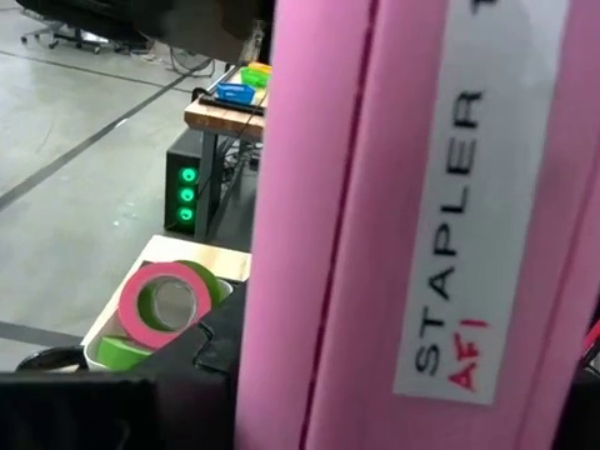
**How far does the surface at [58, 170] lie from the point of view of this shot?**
It's 280.0 cm away.

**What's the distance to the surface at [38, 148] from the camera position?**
The surface at [38, 148] sits about 300.3 cm away.

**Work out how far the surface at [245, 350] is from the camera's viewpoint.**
I'd estimate 6.0 cm.

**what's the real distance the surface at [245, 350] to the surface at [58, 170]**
Just about 324.1 cm.

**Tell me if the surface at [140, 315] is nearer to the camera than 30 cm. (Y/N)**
N.

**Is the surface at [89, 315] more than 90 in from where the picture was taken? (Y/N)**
N.

